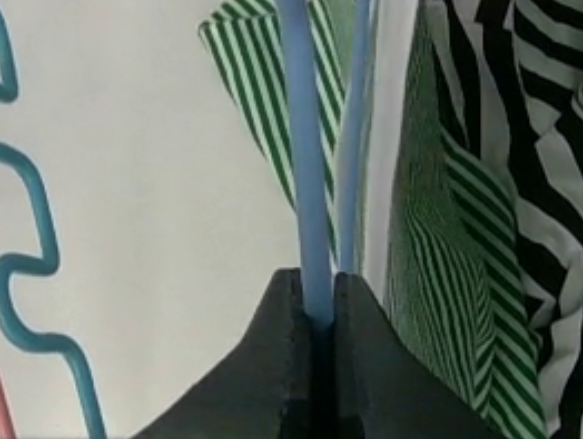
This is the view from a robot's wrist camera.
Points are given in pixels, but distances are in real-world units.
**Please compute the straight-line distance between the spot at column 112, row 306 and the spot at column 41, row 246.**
Roughly 6.4 cm

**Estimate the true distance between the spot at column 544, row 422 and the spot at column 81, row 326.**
Roughly 29.0 cm

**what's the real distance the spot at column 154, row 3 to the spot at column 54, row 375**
Roughly 25.7 cm

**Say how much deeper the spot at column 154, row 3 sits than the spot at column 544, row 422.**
Roughly 11.1 cm

